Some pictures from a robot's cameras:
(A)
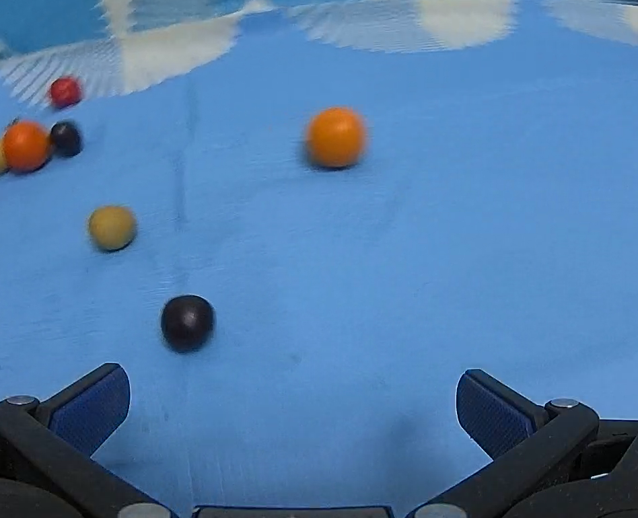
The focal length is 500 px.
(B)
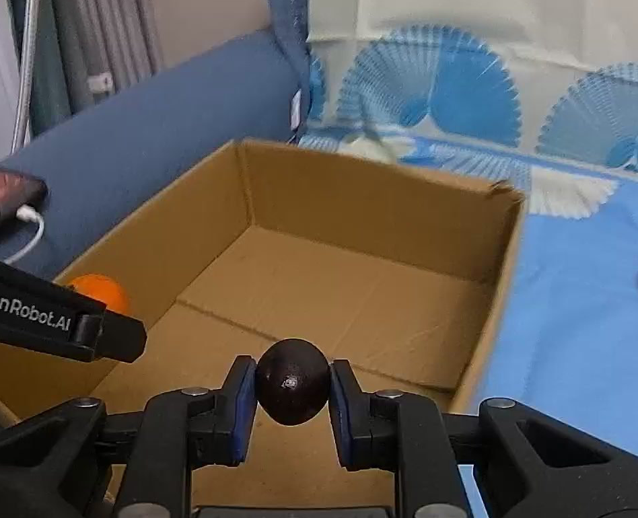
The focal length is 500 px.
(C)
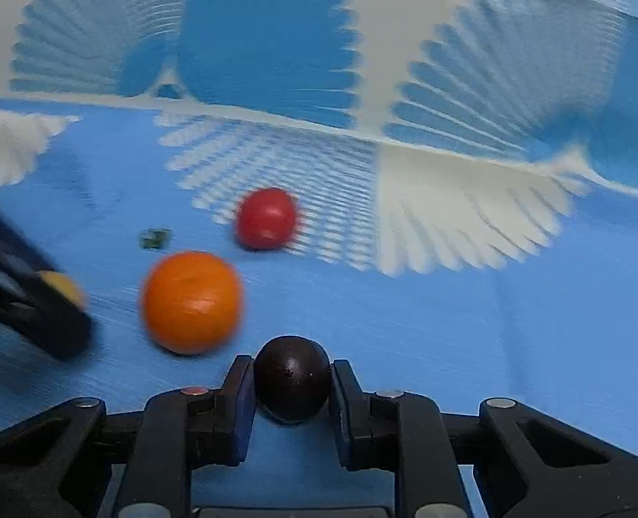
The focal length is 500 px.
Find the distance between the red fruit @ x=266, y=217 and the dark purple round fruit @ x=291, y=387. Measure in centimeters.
11.0 cm.
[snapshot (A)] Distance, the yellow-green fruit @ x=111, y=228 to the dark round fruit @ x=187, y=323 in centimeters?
8.5 cm.
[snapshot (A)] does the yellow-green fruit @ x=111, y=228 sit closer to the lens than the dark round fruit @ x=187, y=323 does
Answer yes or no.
No.
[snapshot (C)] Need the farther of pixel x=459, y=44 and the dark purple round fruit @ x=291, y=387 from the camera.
Pixel x=459, y=44.
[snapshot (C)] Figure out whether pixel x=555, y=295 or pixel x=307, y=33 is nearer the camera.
Pixel x=555, y=295.
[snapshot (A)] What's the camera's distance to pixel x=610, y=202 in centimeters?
28.9 cm.
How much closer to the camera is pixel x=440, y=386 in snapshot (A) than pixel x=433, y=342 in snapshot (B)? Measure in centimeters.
19.0 cm.
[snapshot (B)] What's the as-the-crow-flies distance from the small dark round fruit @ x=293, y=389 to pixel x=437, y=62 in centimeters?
63.2 cm.
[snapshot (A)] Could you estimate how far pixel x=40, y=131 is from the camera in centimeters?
31.7 cm.
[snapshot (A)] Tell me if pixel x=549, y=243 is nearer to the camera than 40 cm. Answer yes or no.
Yes.
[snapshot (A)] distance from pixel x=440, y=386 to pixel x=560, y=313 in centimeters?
7.8 cm.
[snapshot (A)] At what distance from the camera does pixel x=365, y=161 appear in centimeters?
32.0 cm.
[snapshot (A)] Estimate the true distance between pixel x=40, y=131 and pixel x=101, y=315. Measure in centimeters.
16.9 cm.
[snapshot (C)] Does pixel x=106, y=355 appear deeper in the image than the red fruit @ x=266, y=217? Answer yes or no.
No.
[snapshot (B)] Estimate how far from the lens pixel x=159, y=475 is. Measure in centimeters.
6.6 cm.
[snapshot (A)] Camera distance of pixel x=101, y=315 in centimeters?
24.2 cm.
